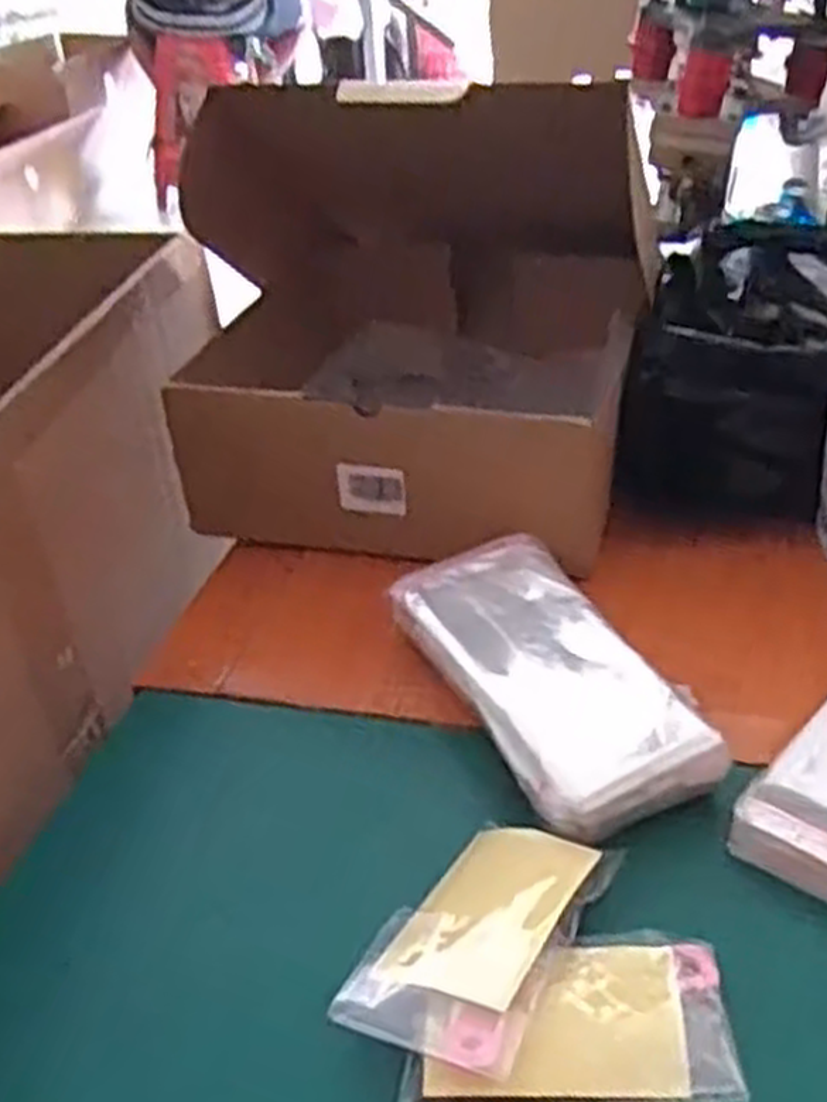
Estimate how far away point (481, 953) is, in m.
0.426
